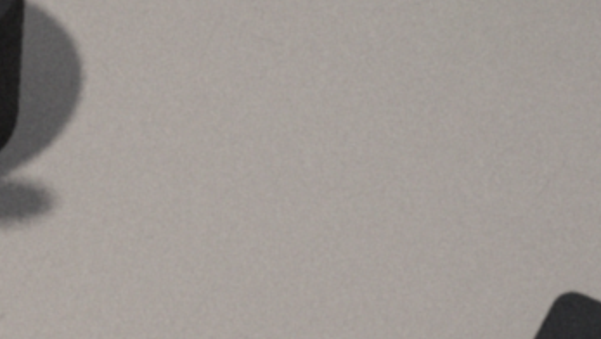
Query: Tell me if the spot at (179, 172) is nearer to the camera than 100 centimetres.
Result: yep
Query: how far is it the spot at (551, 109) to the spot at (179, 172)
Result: Straight line: 17.3 centimetres.
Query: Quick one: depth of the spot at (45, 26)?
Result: It's about 84.5 centimetres away.
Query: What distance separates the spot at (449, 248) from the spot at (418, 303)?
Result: My estimate is 3.2 centimetres.
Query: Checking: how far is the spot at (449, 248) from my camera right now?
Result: 76.3 centimetres from the camera.
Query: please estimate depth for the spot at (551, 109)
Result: 81.0 centimetres, roughly.
